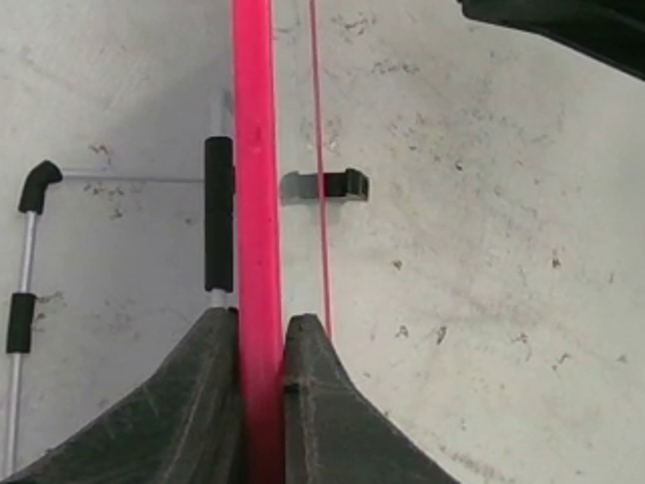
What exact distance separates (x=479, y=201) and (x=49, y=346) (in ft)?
0.84

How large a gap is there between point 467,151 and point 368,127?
66 millimetres

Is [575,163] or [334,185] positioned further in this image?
[575,163]

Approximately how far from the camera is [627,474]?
500 mm

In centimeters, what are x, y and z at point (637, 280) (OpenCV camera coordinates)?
(19.5, 2.4, 54.5)

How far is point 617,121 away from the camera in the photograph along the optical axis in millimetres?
577

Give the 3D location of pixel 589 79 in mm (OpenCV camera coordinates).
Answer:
(176, -107, 577)

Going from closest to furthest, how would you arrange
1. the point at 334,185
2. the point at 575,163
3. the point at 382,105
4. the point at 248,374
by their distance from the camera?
the point at 248,374, the point at 334,185, the point at 382,105, the point at 575,163

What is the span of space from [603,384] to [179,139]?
0.922 feet

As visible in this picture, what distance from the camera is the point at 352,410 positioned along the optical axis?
98 mm

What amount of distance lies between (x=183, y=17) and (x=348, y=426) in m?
0.40

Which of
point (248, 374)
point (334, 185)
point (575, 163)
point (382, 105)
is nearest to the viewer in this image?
point (248, 374)

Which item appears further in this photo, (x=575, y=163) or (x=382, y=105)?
(x=575, y=163)

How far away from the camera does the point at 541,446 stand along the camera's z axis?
1.575 ft

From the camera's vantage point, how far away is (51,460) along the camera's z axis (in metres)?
0.08

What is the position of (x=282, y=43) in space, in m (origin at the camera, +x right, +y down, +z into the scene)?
(-0.023, -0.110, 0.481)

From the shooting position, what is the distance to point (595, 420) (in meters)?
0.50

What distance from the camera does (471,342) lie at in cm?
47.9

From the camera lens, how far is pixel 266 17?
12.8 cm

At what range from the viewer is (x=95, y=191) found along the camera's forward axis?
411 millimetres

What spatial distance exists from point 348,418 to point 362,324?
361mm

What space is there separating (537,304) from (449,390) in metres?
0.08

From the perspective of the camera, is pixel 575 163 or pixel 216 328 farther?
pixel 575 163
